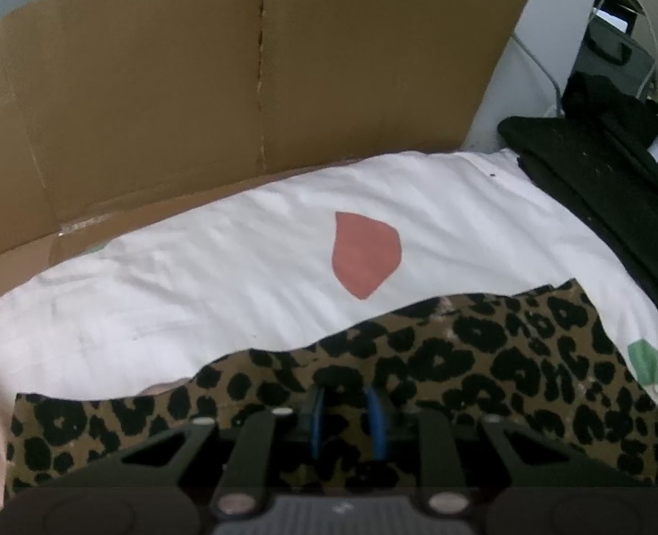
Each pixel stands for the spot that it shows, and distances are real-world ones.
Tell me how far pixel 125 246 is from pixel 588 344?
12.95 inches

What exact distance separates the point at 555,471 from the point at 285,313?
0.546 ft

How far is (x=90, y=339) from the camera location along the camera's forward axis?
7.13 inches

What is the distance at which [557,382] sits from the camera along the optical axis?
169mm

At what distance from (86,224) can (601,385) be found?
1.319 feet

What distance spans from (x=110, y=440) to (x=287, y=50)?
278 mm

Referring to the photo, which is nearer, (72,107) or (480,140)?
(72,107)

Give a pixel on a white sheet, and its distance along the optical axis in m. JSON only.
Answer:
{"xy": [200, 300], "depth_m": 0.207}

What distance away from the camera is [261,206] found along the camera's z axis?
0.27 m

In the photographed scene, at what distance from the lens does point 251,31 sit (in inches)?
8.80

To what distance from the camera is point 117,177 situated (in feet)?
0.84

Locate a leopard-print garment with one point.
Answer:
(493, 359)

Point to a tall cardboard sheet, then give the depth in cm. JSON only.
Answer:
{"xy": [249, 90], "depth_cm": 25.5}

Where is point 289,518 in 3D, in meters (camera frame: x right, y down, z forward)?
(-0.007, 0.042, 0.050)

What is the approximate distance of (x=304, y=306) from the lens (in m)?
0.21

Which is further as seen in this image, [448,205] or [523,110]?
[523,110]

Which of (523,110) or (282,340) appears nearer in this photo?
(282,340)

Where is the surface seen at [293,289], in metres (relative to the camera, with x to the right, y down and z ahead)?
(-0.021, 0.013, 0.217)

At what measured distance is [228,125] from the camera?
268 mm

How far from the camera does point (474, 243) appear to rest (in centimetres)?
25.3
